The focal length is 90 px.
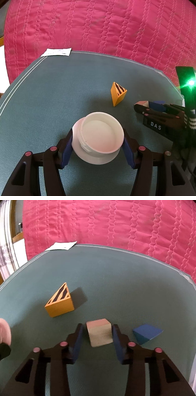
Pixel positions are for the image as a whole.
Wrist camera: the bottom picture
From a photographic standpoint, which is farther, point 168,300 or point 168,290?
point 168,290

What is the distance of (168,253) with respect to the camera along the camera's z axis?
307 millimetres

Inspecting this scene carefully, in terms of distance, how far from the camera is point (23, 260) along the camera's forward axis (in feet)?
2.043

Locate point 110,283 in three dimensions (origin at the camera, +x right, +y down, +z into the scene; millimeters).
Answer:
(26, -32, 198)

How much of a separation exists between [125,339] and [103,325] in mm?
36

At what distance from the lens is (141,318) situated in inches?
5.50

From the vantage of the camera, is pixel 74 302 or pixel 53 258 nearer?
pixel 74 302

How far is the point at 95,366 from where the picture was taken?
91mm

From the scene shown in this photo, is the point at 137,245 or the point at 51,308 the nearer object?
the point at 51,308

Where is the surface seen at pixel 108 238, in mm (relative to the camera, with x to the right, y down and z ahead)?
(51, -280, 374)

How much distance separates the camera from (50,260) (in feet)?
0.925

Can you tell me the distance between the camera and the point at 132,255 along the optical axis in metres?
0.328

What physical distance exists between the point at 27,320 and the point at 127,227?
0.474 metres

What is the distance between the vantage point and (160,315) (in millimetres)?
143

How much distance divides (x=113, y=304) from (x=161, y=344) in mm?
108

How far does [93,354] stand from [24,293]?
0.200m

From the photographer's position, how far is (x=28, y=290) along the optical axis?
0.177m
